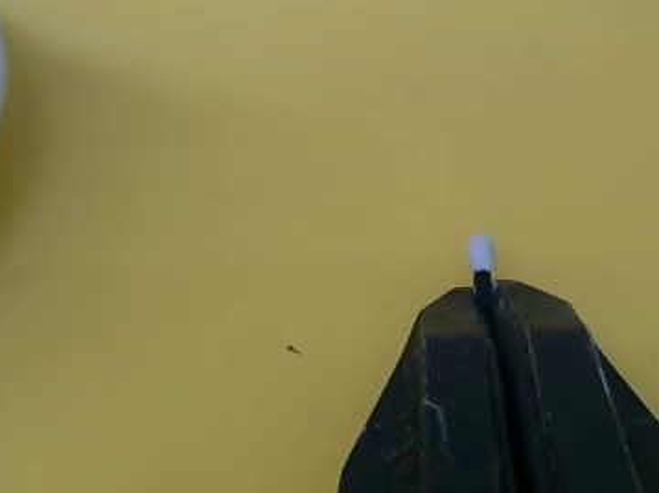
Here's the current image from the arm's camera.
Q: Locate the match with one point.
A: (481, 252)
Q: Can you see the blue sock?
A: no
